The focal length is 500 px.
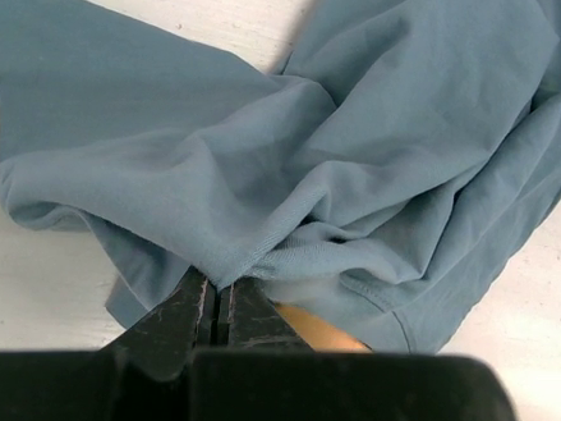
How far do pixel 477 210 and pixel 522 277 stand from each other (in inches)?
6.44

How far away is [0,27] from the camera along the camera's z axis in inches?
10.01

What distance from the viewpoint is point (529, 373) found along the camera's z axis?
391 mm

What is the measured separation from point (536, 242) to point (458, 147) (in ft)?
0.585

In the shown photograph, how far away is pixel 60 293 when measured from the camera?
0.274m

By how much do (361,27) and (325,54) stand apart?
0.025m

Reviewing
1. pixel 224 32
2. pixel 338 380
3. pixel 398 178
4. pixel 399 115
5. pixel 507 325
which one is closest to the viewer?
pixel 338 380

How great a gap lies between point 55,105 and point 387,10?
188mm

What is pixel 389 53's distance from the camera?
266 millimetres

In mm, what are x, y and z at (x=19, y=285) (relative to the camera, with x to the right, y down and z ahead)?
(-144, 42, 266)

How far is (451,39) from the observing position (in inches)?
10.96

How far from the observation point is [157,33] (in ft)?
0.936

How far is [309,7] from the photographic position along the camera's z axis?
0.324 meters

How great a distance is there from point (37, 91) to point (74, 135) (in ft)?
0.106

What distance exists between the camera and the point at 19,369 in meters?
0.033

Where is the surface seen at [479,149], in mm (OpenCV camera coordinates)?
(100, -31, 260)

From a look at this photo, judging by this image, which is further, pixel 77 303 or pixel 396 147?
pixel 77 303

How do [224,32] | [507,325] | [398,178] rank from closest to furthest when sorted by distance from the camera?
[398,178], [224,32], [507,325]

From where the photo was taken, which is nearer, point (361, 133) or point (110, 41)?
point (361, 133)

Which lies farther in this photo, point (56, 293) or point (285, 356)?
point (56, 293)

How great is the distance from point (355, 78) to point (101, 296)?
7.47 inches

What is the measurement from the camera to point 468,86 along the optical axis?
0.897 ft

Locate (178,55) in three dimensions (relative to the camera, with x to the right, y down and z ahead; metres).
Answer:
(-0.059, -0.089, 0.286)
